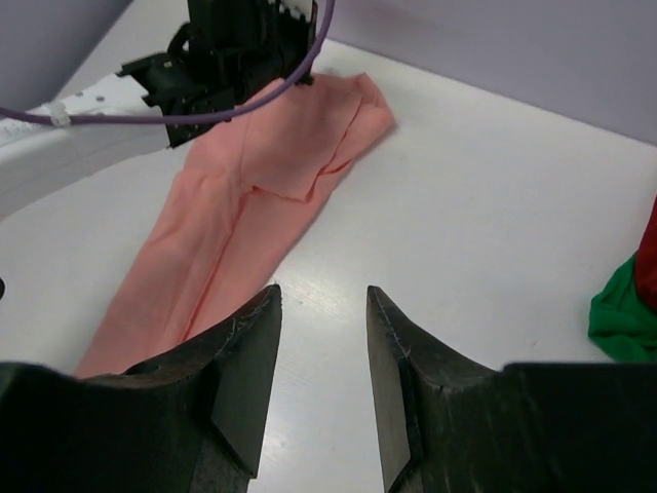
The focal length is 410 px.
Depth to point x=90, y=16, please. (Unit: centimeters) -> Point x=90, y=16 sits about 70.6 centimeters away.
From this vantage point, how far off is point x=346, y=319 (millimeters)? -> Maybe 486 millimeters.
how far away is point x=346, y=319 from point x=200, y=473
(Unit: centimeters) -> About 42.0 centimeters.
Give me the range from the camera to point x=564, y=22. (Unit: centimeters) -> Roughly 41.6 centimeters.
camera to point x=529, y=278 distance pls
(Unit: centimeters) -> It's about 47.1 centimeters away.
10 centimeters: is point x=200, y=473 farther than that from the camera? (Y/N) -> N
